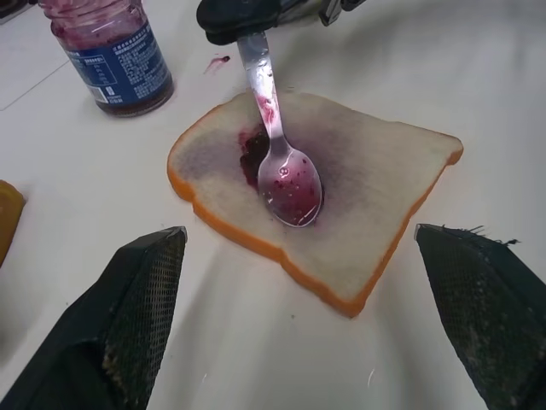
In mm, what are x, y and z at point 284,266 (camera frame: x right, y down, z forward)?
(5, 26, 147)

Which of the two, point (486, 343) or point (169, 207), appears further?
point (169, 207)

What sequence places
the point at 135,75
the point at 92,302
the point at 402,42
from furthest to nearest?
the point at 402,42 > the point at 135,75 > the point at 92,302

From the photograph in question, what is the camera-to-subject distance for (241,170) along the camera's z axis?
17.4 cm

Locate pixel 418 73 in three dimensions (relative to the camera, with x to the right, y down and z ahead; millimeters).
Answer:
(97, -89, 222)

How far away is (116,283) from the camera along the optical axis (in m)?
0.064

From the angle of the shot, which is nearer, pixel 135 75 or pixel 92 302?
pixel 92 302

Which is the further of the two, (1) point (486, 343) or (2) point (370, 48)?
(2) point (370, 48)

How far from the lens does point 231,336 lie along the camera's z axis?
0.135m

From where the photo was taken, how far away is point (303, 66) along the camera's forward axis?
0.812 ft

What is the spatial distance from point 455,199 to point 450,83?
0.095 metres

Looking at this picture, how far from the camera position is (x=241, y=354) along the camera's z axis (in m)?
0.130

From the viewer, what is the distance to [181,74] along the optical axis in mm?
265

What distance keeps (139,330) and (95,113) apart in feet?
0.761

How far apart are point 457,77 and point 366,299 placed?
0.552ft

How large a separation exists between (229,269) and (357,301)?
0.059m

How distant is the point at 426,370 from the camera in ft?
0.385

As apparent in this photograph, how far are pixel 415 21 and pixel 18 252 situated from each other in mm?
314

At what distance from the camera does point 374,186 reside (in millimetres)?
157

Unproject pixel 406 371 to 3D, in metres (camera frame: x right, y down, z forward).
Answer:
(0.047, 0.058, 0.118)

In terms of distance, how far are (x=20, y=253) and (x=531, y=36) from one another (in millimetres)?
347

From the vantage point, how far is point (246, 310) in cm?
14.1

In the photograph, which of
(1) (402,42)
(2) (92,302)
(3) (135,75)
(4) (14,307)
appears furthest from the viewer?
(1) (402,42)
